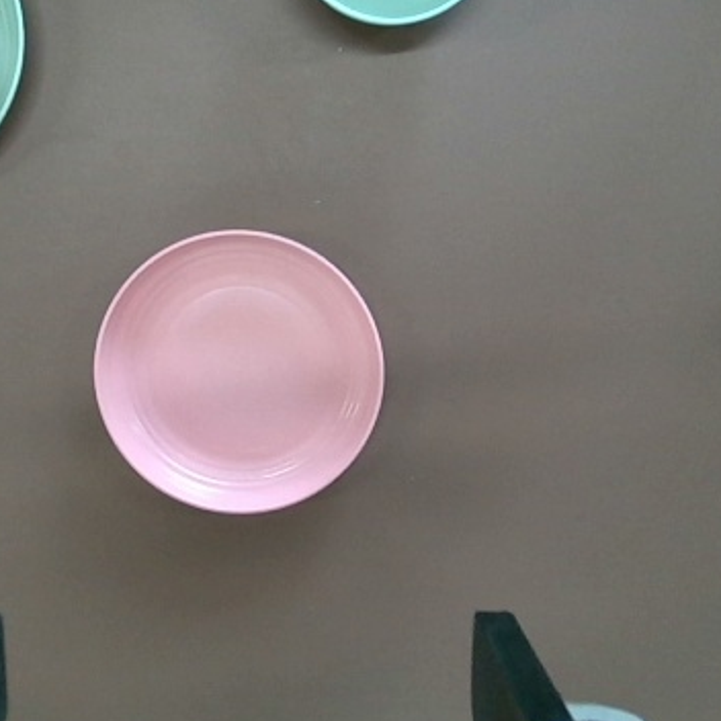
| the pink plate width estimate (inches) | 7.8 |
